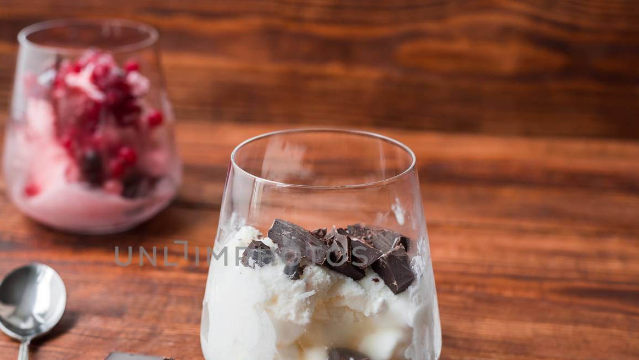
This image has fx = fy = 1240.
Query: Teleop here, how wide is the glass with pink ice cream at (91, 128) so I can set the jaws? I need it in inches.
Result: ~3 in
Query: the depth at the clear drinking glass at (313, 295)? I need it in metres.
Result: ~0.44 m
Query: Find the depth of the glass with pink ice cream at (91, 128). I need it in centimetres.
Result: ~61 cm
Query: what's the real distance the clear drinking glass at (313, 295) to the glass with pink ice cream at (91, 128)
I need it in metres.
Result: ~0.21 m
